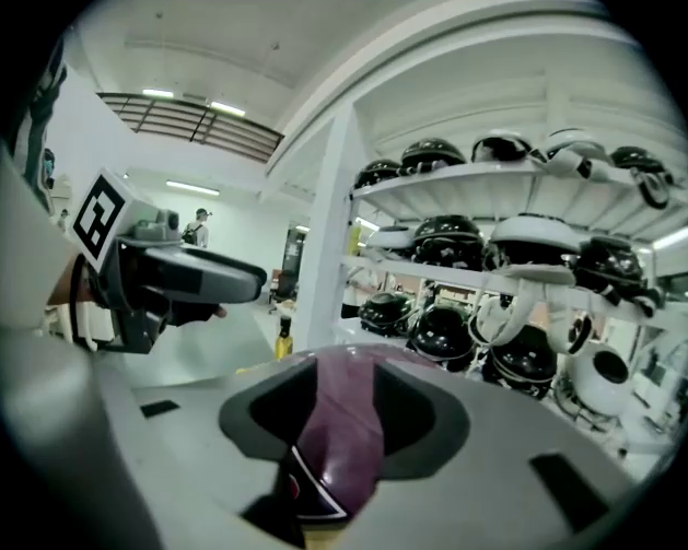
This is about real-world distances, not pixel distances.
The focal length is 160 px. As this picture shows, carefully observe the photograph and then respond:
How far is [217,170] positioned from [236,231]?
157.7 cm

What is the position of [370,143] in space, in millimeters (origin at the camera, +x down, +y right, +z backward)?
(-1009, 198, -1065)

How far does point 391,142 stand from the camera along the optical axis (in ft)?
5.126

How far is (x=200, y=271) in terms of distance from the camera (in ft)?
0.331

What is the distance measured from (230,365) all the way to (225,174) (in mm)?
3225

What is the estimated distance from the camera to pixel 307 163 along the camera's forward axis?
1.893 metres

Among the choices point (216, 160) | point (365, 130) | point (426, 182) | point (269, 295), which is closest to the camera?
point (426, 182)

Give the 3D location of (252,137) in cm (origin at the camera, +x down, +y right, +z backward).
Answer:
(-282.0, -188.9, -255.2)

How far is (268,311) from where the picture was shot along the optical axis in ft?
12.609

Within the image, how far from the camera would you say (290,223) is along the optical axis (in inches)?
178.85

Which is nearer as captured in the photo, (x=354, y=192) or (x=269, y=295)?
(x=354, y=192)

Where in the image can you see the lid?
[342,432]

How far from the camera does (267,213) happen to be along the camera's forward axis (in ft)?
13.272

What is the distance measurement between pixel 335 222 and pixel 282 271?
3.602 m

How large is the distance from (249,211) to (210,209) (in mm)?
966

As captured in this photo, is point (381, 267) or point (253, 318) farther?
point (253, 318)

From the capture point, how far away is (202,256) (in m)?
0.151

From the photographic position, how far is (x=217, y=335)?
1.785 m
